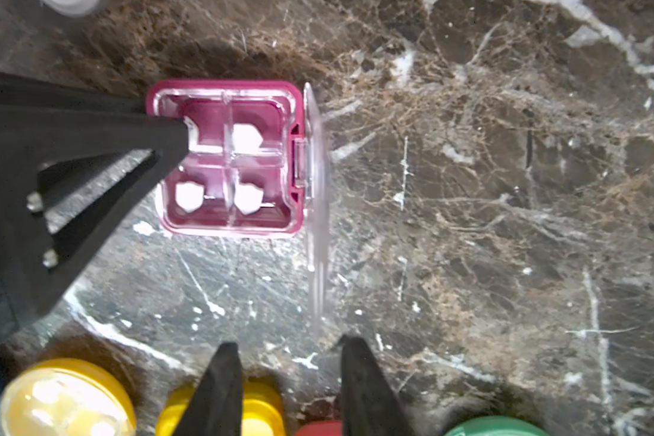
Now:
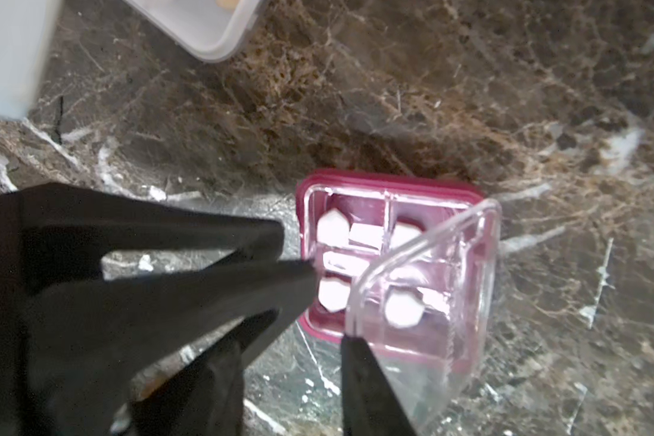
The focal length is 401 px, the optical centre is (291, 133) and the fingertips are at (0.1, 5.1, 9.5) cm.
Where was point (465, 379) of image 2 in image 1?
[322, 274]
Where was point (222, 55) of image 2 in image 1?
[85, 9]
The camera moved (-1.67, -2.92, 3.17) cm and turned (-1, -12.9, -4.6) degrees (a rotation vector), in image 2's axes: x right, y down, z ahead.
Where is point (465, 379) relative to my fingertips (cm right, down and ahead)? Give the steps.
In image 1: (322, 274)
Lens distortion: small
With the camera's turn undone = (322, 274) rotated by (1, 12.9, 4.6) degrees = (404, 278)
Disparity in y = 278 − 379 = -101 px
Pixels from centre = 278 − 133 = 145 px
Depth = (focal length × move down − pixels from centre × move ahead) ÷ disparity = (401 × (-2.92) − 145 × 3.17) ÷ (-101) = (-1170.92 − 459.65) ÷ (-101) = -1630.57 ÷ (-101) = 16.1 cm
Right of the camera ≈ 7.0 cm
Down from the camera ≈ 9.2 cm
From the fingertips = (right, down, depth) − fingertips = (7.0, 9.2, 16.1) − (0.1, 5.1, 9.5) = (6.9, 4.1, 6.6) cm
If I closed now, would that point be between the fingertips? no
